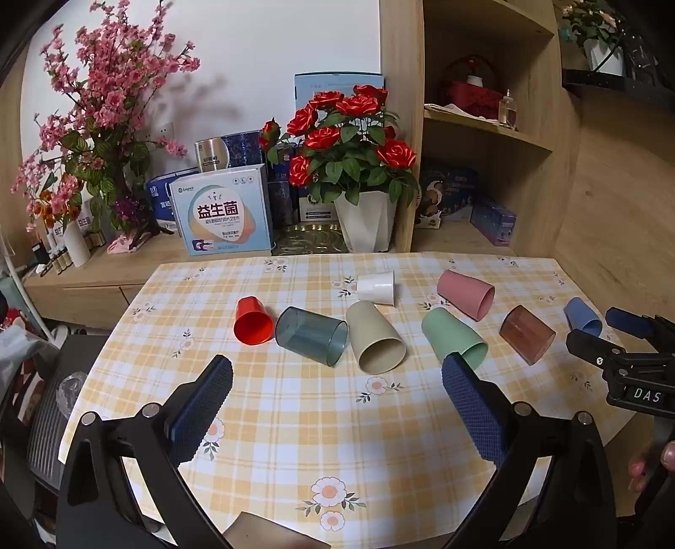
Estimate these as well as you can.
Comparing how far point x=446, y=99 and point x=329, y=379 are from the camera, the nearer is point x=329, y=379.
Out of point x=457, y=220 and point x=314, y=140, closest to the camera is point x=314, y=140.
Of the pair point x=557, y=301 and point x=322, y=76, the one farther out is point x=322, y=76.
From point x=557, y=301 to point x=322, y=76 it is 89 centimetres.
